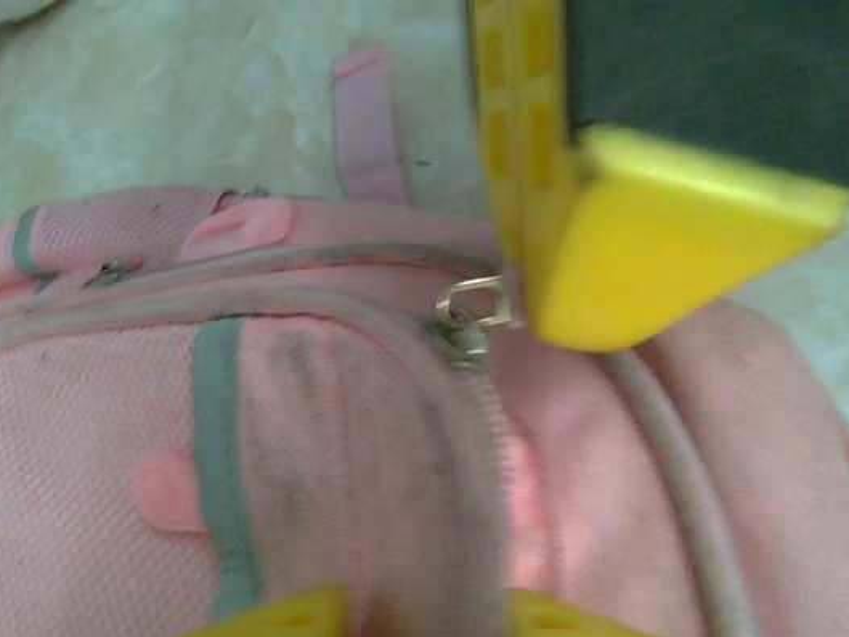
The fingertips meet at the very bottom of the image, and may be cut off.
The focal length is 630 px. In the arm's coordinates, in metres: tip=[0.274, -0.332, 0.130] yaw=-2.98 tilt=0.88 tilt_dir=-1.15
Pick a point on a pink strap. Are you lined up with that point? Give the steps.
Pink strap: pixel (363, 111)
Going straight down, the gripper lands at: (420, 620)
Offset right in the image ≈ -0.060 m
Offset up in the image ≈ 0.221 m
Image right, in the arm's axes = (cos(yaw), sin(yaw)) = (cos(-2.98), sin(-2.98)) = (-0.987, -0.161)
Image up, in the arm's axes = (-sin(yaw), cos(yaw)) = (0.161, -0.987)
Move = offset right * image right + offset up * image up = -0.060 * (-0.987, -0.161) + 0.221 * (0.161, -0.987) = (0.095, -0.208) m
Goal = tip + move = (0.274, -0.332) + (0.095, -0.208) = (0.369, -0.540) m
Length of the move = sqrt(0.095^2 + (-0.208)^2) = 0.229 m
Lined up (within 0.02 m)? 0.229 >= 0.02, so no
